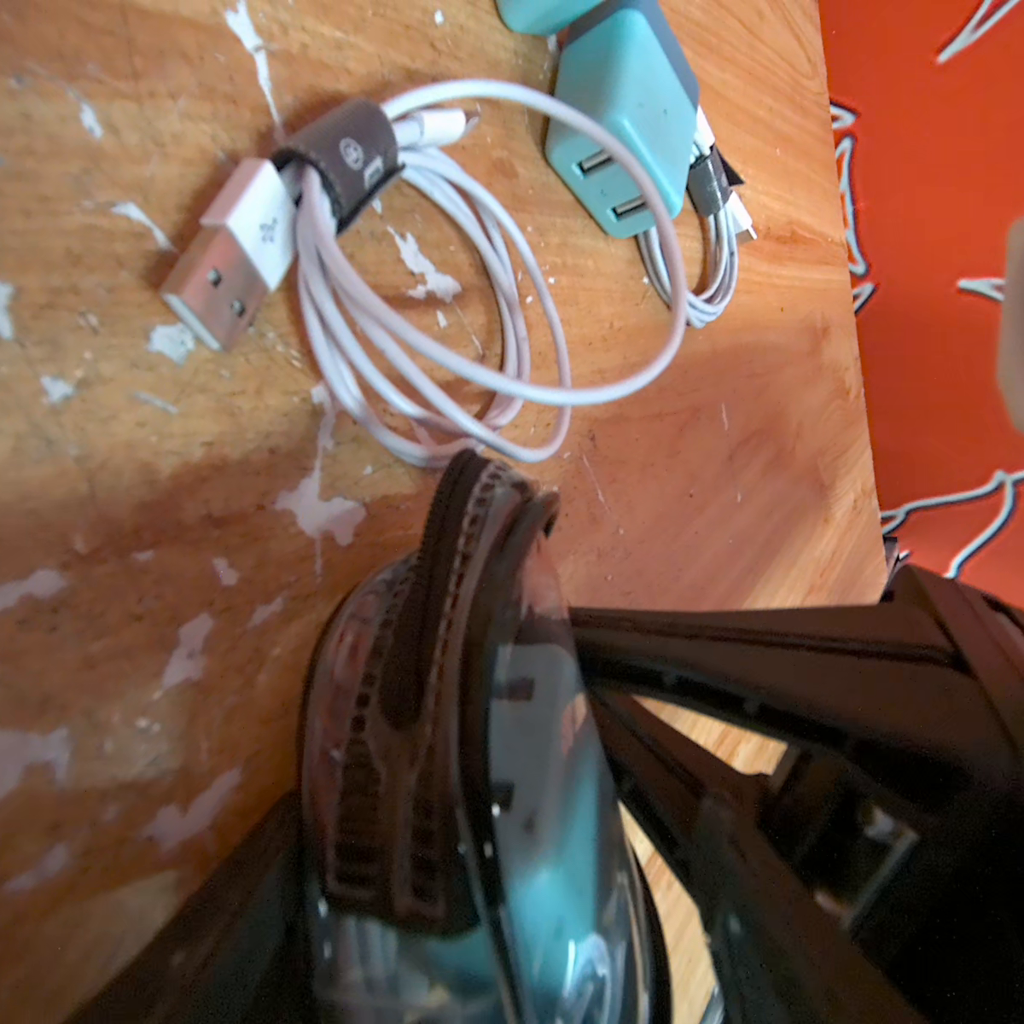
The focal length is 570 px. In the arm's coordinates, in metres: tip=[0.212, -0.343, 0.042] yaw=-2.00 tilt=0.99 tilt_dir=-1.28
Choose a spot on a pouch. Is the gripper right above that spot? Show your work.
Pouch: at (436, 709)
Spot straight below the gripper: (503, 820)
Gap right in the picture ≈ -0.026 m
Gap up in the picture ≈ 0.022 m
Picture right, in the arm's axes = (cos(yaw), sin(yaw)) = (cos(-2.00), sin(-2.00)) = (-0.416, -0.909)
Picture up, in the arm's axes = (-sin(yaw), cos(yaw)) = (0.909, -0.416)
Move = gap right · picture right + gap up · picture up = -0.026 · (-0.416, -0.909) + 0.022 · (0.909, -0.416) = (0.031, 0.014) m
New position = tip + move = (0.212, -0.343) + (0.031, 0.014) = (0.243, -0.329) m
Length of the move = √(0.031² + 0.014²) = 0.034 m
Lined up (within 0.02 m)? 0.034 ≥ 0.02, so no
